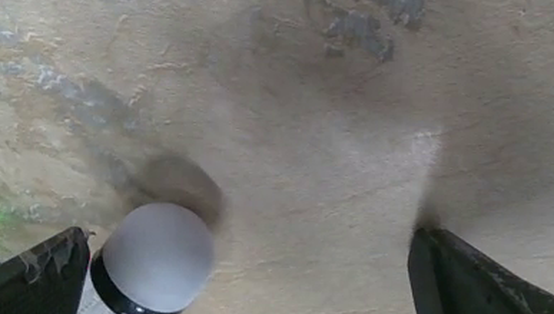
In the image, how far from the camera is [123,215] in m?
0.169

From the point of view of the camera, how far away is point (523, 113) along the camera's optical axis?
0.124 m

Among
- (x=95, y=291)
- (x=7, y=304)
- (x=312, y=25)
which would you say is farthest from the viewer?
(x=95, y=291)

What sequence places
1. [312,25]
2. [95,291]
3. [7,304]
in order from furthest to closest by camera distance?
1. [95,291]
2. [312,25]
3. [7,304]

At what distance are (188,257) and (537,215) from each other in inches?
3.22

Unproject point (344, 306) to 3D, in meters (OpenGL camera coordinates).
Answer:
(0.019, -0.041, -0.172)

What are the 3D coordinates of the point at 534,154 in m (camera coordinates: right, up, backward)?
(0.055, 0.001, -0.129)

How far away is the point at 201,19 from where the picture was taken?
0.127 metres

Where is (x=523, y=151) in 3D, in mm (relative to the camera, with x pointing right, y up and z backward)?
(52, 1, -129)

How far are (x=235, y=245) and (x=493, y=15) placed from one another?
0.295 feet

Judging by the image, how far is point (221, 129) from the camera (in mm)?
144

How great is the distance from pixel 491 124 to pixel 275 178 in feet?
0.170

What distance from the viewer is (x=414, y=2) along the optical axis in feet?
0.376

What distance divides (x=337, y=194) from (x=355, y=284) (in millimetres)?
31

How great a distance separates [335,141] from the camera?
13.8 cm

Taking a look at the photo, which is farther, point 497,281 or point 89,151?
point 89,151

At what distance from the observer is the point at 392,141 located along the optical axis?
13.5 centimetres

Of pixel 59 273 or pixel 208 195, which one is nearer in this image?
pixel 59 273

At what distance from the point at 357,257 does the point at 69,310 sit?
7.0cm

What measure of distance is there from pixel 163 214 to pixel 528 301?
85 mm

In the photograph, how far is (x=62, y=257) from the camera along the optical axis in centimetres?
12.6

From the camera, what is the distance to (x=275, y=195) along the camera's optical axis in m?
0.152

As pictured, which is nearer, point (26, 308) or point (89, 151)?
point (26, 308)
